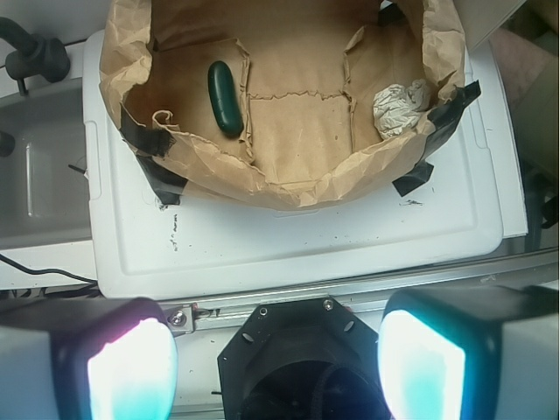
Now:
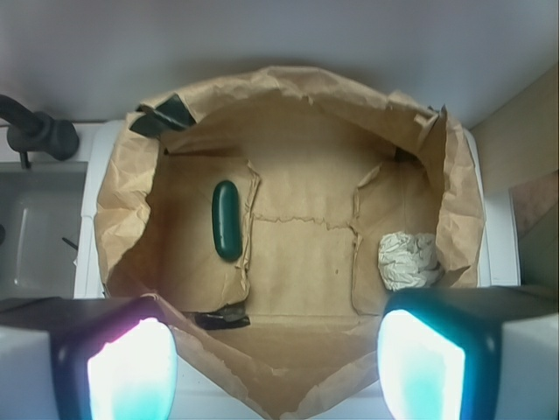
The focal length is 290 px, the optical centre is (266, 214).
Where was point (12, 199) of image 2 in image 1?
[14, 132]
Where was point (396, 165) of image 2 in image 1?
[380, 30]
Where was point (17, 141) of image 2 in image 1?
[15, 66]
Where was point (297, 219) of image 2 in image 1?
[291, 94]
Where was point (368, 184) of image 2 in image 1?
[355, 47]
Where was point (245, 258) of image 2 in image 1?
[247, 132]
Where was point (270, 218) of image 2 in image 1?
[266, 96]
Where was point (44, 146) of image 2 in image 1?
[39, 66]
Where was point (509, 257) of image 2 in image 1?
[499, 111]
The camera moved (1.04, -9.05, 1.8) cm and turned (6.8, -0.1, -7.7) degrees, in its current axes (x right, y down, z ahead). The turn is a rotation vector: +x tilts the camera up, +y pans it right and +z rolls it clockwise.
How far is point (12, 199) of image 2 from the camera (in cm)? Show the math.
In image 1: (14, 132)
Lens distortion: too large to triangulate
Depth by eye ≈ 35.3 cm
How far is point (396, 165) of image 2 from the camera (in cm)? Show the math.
In image 1: (380, 30)
Lens distortion: too large to triangulate
Depth by eye ≈ 29.7 cm
